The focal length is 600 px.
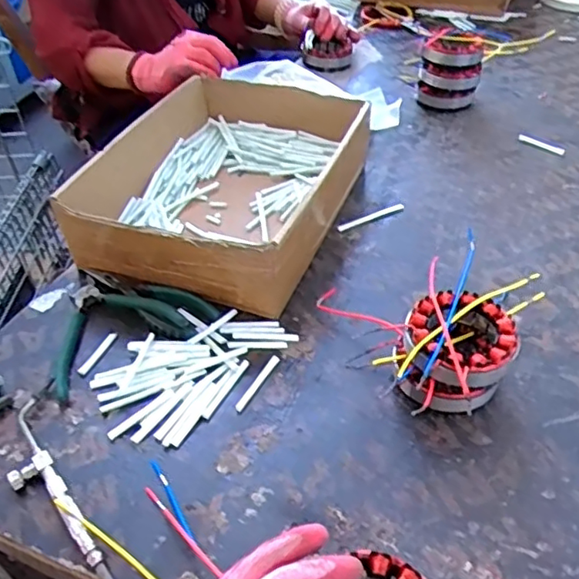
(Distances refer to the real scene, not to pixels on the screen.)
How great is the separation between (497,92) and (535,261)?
1.290 feet

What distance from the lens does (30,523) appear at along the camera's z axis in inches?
17.08

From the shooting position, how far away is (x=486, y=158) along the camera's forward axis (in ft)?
2.549

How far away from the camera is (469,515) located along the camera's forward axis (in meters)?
0.424

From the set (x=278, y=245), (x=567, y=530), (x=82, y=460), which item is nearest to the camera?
(x=567, y=530)

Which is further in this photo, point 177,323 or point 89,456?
point 177,323

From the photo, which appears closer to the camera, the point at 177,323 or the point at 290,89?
the point at 177,323

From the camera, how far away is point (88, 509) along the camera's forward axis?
43.4 centimetres

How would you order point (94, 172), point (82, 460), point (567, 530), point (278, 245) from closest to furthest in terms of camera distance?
1. point (567, 530)
2. point (82, 460)
3. point (278, 245)
4. point (94, 172)

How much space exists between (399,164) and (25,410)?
1.708ft

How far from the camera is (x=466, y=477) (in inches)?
17.51

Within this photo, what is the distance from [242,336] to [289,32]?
0.743m

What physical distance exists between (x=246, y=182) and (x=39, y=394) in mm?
351

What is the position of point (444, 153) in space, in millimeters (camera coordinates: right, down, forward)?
(204, -178, 784)

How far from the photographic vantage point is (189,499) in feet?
1.426

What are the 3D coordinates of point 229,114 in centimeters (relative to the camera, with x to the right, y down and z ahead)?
(-8.2, -23.9, 81.5)

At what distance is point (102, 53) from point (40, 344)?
1.674 ft

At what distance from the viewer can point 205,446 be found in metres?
0.471

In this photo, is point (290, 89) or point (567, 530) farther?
point (290, 89)

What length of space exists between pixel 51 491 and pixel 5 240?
0.759 metres

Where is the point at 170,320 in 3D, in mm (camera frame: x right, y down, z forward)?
(-109, 29, 547)

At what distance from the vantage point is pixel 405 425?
478 millimetres

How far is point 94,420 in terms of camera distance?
1.627ft
